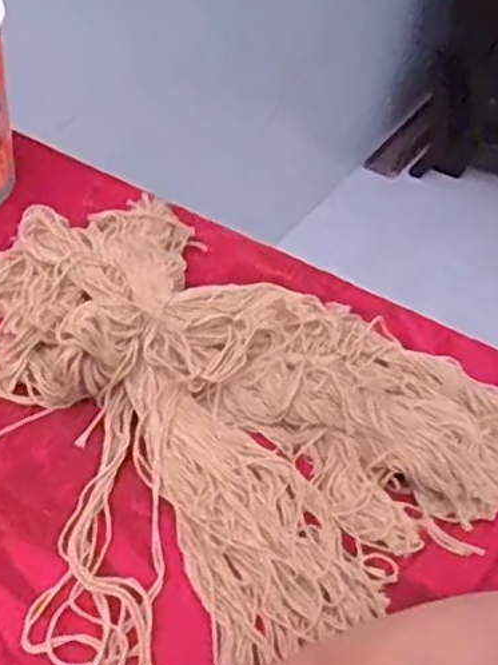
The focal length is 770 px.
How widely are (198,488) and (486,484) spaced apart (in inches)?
6.60

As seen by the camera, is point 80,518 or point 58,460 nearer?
point 80,518

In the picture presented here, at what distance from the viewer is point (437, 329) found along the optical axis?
548 millimetres

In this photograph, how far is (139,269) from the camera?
1.707 ft

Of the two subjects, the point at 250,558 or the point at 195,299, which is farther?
the point at 195,299

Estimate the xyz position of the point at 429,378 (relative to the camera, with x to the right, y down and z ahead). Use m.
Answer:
(0.118, 0.030, 0.495)

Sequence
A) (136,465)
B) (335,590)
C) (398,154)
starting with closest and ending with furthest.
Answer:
(335,590), (136,465), (398,154)

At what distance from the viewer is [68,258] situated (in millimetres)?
516

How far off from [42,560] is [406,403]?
9.12 inches

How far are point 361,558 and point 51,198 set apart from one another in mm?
403

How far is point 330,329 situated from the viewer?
50.8 centimetres

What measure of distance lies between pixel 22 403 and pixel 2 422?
0.057 ft

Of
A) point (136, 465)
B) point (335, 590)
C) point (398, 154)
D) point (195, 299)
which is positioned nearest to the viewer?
point (335, 590)

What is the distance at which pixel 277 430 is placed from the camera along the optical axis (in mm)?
476

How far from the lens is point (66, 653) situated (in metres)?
0.37

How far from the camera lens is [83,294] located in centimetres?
50.6

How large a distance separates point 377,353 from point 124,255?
181 mm

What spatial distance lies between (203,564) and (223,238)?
28.9 cm

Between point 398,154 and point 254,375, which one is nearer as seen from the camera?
point 254,375

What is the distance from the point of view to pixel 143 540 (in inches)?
16.68

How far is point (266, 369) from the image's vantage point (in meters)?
0.48

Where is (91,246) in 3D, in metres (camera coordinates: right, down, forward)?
(-0.103, -0.055, 0.519)

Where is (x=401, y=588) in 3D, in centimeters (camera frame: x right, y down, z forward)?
(8.4, 14.1, 40.7)
